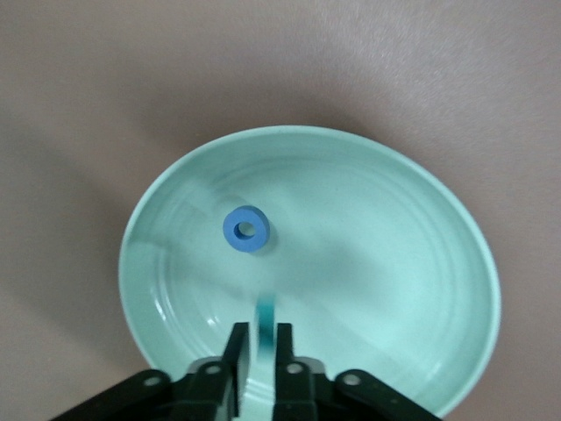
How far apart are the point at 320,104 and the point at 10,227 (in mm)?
214

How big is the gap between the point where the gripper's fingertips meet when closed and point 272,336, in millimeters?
9

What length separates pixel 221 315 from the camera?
0.211m

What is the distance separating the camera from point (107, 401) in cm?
9.9

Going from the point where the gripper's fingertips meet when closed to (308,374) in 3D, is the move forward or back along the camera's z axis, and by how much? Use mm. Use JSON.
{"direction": "back", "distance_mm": 49}

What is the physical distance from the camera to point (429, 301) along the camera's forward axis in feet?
0.607

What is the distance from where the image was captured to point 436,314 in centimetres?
18.6

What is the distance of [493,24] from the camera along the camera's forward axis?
0.143m

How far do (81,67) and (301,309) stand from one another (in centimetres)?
17.9

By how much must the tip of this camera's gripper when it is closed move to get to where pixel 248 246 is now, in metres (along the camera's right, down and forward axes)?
(-0.009, -0.045, 0.021)

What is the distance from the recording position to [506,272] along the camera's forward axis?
17.9 centimetres

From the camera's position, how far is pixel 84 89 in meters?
0.181

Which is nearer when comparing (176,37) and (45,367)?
(176,37)

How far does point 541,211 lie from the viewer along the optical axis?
16.6cm

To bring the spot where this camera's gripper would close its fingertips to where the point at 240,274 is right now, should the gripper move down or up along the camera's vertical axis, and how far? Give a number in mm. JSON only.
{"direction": "up", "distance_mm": 27}

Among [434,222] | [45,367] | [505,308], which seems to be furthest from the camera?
[45,367]

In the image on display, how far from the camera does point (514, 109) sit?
0.500 feet

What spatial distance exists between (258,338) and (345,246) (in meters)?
0.066

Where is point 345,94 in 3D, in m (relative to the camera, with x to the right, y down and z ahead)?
(0.030, -0.057, 0.162)

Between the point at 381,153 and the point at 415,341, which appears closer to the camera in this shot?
the point at 381,153

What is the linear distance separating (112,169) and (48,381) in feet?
0.641

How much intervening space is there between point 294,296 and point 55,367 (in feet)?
0.673

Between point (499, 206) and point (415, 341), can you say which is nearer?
point (499, 206)

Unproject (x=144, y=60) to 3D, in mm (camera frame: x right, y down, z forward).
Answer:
(-70, -78, 171)

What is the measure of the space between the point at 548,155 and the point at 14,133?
284 mm

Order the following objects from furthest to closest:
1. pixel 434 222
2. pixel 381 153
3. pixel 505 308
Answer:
1. pixel 505 308
2. pixel 434 222
3. pixel 381 153

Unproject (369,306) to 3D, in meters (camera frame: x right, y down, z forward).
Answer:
(0.049, 0.053, 0.194)
